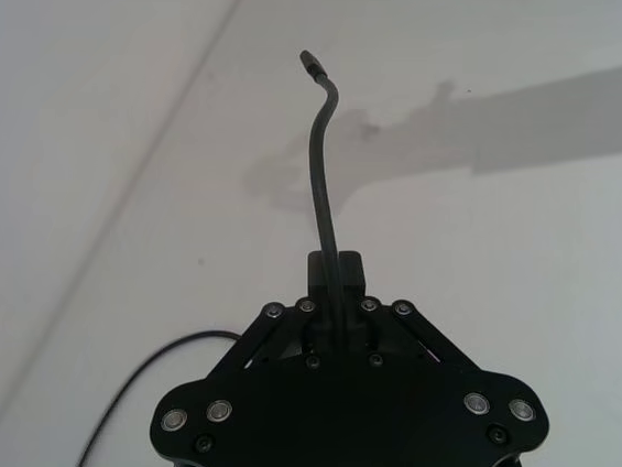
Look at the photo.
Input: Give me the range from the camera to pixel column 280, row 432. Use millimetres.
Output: 95 mm
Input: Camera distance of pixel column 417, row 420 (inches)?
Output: 3.8 in
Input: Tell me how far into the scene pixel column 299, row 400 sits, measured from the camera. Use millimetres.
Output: 102 mm
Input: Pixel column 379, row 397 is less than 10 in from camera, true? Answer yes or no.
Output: Yes
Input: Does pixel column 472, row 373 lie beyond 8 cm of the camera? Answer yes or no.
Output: Yes
